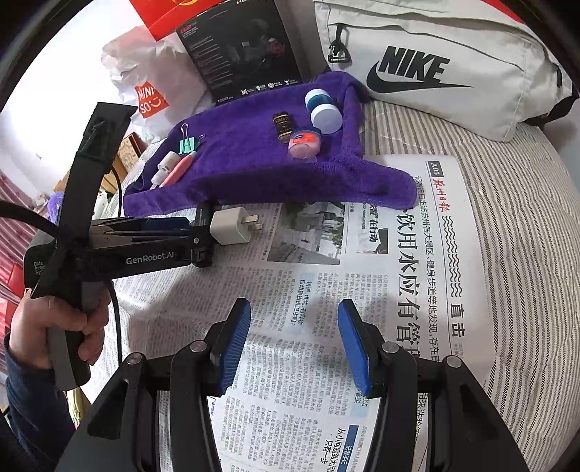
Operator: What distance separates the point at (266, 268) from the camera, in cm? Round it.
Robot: 18 centimetres.
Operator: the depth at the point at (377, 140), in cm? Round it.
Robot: 22 centimetres.
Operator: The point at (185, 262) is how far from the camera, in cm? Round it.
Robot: 14 centimetres.
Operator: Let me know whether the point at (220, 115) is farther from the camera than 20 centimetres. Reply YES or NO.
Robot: YES.
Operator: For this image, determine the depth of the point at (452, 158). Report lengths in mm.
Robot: 168 millimetres.
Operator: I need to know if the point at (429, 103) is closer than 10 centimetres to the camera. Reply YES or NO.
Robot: NO.
